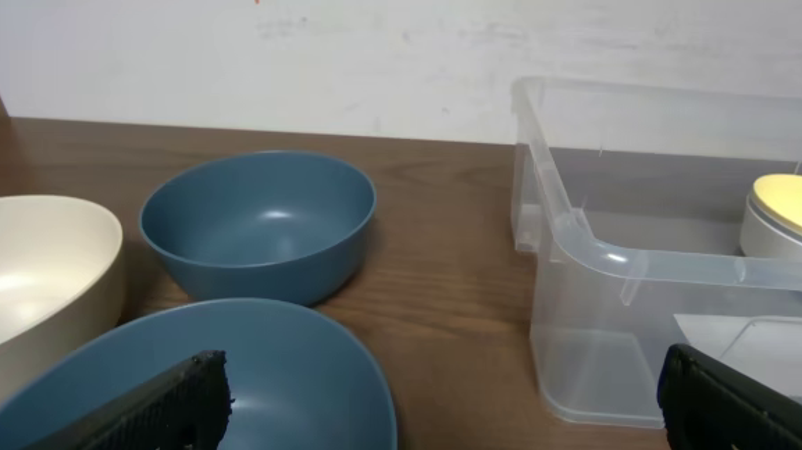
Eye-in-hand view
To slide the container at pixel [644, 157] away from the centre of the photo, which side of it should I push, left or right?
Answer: left
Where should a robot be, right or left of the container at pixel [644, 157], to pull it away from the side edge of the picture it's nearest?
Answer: left
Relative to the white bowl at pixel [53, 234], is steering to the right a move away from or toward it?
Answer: away from
